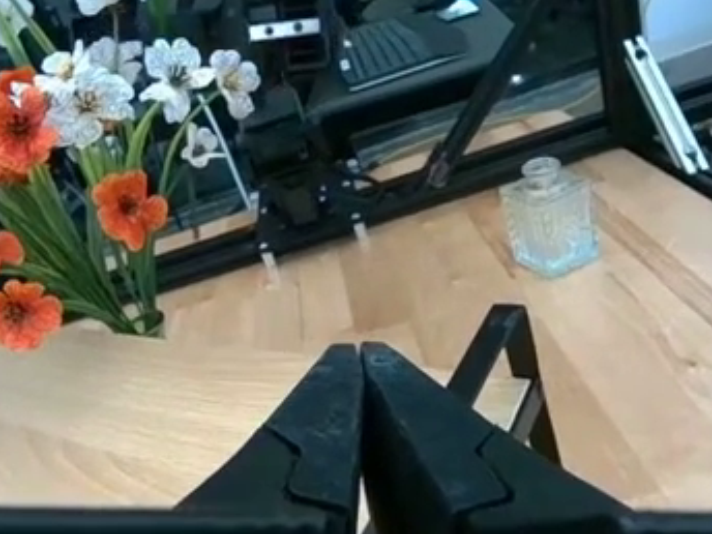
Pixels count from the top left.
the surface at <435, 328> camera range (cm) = 56.5
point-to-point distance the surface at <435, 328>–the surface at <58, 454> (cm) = 33.9
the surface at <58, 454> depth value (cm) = 29.4
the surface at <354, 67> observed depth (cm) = 111.0
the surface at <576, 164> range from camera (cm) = 76.0
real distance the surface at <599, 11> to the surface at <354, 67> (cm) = 48.6
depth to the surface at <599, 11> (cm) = 69.7
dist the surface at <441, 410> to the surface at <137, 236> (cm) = 28.3
